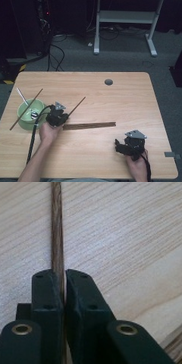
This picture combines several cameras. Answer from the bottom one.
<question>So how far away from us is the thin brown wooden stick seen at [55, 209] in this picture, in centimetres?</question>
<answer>13.5 cm</answer>
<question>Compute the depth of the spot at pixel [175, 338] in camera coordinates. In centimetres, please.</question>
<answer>11.3 cm</answer>
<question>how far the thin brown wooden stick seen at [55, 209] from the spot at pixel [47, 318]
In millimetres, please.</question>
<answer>78 mm</answer>
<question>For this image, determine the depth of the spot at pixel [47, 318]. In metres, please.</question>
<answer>0.075 m</answer>
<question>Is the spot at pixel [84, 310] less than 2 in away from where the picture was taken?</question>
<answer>Nope</answer>
